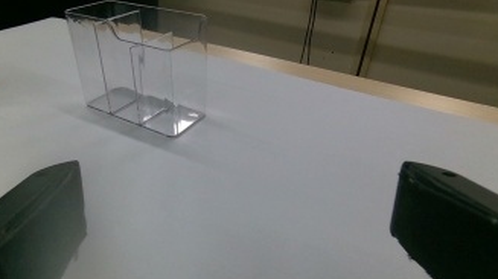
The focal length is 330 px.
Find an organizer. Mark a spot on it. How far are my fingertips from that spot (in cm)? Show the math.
Where the fingertips would meet: at (232, 170), depth ~ 11.2 cm
Organizer: at (150, 95), depth ~ 29.9 cm
Forward = object depth - fingertip depth = 29.9 - 11.2 = 18.7 cm
Right of the fingertips ~ -6.0 cm
Down from the fingertips ~ -5.7 cm
Distance = sqrt(forward**2 + right**2 + down**2) = sqrt(18.7**2 + (-6.0)**2 + (-5.7)**2) = 20.4 cm
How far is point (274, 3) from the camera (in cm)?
146.4
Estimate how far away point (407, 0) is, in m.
1.22
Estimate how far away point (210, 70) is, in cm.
44.6
